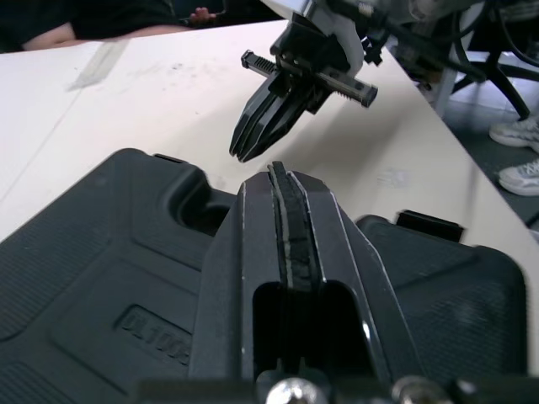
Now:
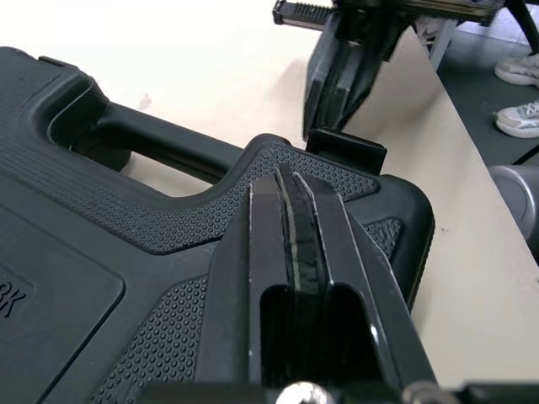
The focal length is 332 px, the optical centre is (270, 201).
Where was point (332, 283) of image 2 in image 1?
on the gripper
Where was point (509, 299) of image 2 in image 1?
out of view
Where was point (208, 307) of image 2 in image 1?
on the gripper
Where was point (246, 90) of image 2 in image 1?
hidden
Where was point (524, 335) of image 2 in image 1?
out of view
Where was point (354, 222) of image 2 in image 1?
on the gripper
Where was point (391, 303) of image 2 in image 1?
on the gripper
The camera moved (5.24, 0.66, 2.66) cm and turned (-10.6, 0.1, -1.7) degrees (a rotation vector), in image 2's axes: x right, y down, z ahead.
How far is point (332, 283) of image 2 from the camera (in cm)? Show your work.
Match in image 1: it moves with the camera, so can't triangulate
Depth: about 5.8 cm
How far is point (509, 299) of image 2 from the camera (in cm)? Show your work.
Match in image 1: out of view, so can't triangulate
Depth: about 13.4 cm
